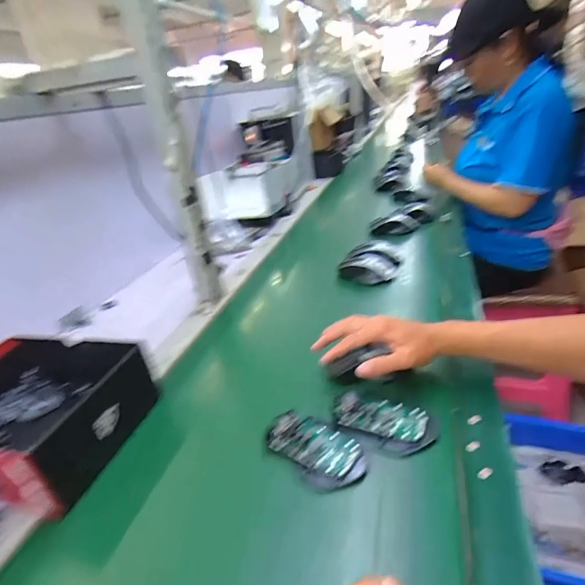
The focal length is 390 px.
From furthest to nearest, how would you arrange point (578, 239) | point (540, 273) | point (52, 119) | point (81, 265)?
point (578, 239) → point (540, 273) → point (81, 265) → point (52, 119)

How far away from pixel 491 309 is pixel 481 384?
691 mm

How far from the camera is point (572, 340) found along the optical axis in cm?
41.9

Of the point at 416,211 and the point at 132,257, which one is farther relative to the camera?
the point at 416,211

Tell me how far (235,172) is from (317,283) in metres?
0.466

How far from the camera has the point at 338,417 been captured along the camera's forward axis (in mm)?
458

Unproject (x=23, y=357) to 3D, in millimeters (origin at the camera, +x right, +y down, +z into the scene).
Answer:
(-407, 98, 593)

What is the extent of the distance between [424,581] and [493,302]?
37.08 inches

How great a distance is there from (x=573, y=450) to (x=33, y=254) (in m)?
1.301

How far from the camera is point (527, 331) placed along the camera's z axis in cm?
44.3

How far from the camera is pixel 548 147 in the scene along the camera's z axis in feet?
3.297

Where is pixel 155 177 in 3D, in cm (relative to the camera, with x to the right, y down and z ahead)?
(-29.6, -24.9, 84.8)

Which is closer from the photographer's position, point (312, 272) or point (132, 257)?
point (132, 257)

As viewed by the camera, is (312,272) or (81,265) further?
(312,272)

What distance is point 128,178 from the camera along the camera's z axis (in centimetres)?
83.4

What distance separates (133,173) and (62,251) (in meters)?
0.217

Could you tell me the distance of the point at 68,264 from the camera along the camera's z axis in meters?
0.812

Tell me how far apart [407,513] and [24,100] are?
87.8 centimetres

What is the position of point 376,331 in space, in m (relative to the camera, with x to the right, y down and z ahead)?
(0.103, 0.048, 0.481)

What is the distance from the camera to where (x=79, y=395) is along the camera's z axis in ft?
1.851

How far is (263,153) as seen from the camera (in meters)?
1.317

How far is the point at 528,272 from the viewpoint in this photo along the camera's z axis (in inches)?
43.36

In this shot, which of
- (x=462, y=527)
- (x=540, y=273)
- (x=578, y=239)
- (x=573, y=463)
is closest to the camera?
(x=462, y=527)
